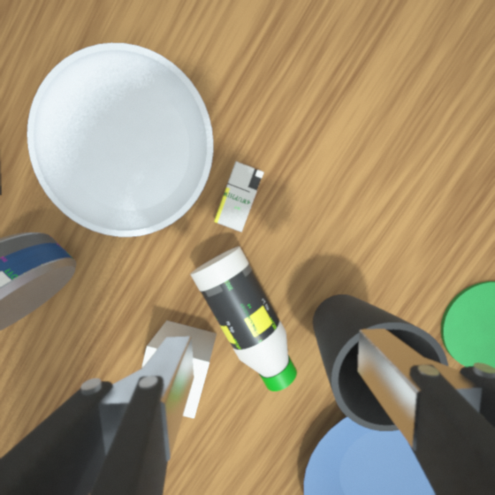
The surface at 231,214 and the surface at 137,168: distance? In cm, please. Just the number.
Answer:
8.9
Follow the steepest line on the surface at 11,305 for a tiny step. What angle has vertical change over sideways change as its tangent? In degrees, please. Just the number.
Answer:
90
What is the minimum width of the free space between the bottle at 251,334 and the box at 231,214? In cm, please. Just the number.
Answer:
1.3
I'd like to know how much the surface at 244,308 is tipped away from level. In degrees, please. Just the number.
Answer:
14
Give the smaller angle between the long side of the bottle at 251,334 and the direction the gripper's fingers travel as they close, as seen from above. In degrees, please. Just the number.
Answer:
64
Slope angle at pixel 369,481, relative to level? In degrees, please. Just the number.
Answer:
0
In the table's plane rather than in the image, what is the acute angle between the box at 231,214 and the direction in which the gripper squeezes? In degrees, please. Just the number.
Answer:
67
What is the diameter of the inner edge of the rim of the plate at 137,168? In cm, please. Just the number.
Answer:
13.8
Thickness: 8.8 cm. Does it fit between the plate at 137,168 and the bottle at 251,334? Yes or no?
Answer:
No
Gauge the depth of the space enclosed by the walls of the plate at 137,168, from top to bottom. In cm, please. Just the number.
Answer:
1.2
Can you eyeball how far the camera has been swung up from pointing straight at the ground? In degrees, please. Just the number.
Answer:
7
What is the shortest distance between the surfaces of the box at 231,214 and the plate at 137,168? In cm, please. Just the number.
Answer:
1.7
